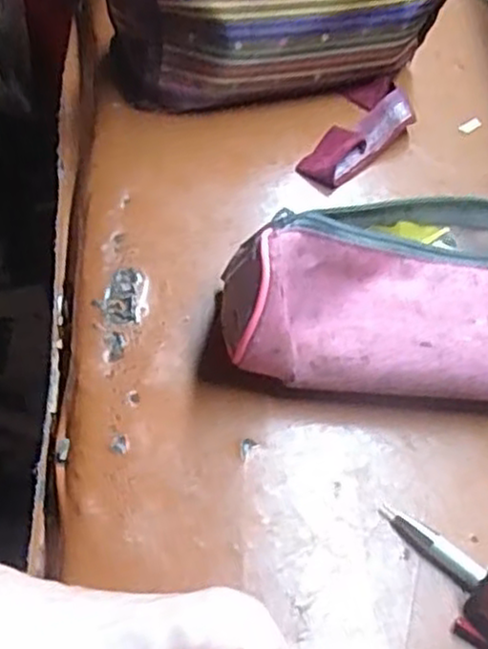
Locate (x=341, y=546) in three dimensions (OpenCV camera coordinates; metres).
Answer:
(0.044, 0.100, 0.336)

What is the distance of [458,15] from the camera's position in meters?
0.55

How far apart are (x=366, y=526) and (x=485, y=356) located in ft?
0.32

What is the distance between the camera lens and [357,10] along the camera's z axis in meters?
0.45

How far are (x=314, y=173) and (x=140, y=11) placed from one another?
0.14 meters

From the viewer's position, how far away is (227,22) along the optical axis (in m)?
0.42

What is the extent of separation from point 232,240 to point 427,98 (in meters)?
0.18

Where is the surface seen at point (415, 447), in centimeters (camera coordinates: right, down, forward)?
(8.5, 6.1, 37.0)

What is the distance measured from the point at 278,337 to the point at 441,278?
92 mm

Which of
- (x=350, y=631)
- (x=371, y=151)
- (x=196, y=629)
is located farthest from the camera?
(x=371, y=151)

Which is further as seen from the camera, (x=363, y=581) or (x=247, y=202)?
(x=247, y=202)

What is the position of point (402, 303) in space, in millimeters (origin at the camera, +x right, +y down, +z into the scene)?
(77, -10, 365)

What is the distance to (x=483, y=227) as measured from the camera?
0.40 metres

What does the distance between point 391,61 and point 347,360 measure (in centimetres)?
23.7

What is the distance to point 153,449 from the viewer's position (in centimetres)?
35.0

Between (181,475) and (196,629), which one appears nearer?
(196,629)

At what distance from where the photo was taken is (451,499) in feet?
1.17

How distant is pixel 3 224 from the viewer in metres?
1.16

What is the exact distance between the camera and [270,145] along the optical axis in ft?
1.54

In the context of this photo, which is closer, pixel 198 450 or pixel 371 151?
pixel 198 450

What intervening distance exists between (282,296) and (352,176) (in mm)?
158

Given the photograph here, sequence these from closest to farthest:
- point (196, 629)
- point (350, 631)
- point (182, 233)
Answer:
point (196, 629)
point (350, 631)
point (182, 233)

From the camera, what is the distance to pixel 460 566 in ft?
1.09
